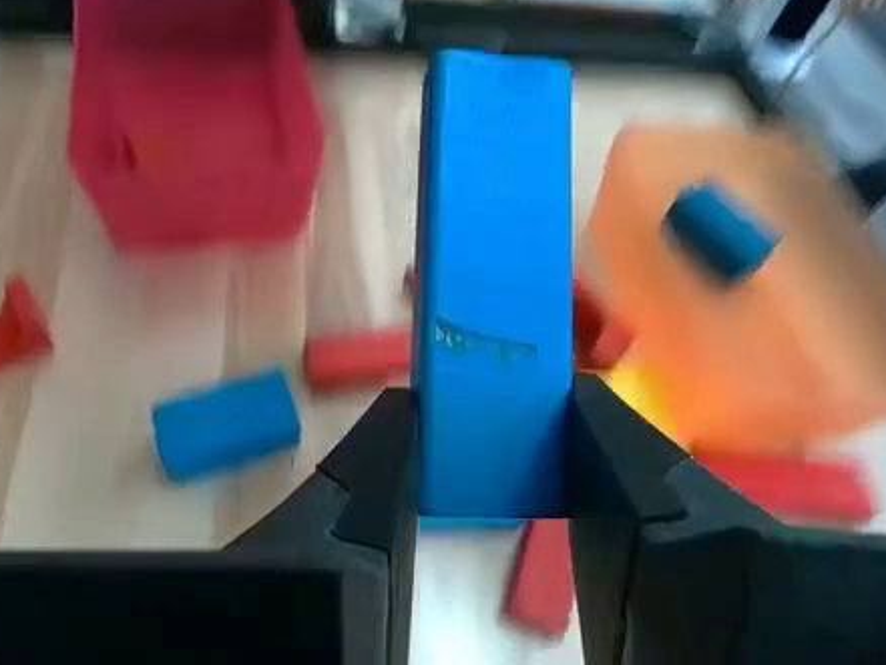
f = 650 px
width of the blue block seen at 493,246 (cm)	2.3
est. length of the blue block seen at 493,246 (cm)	7.1
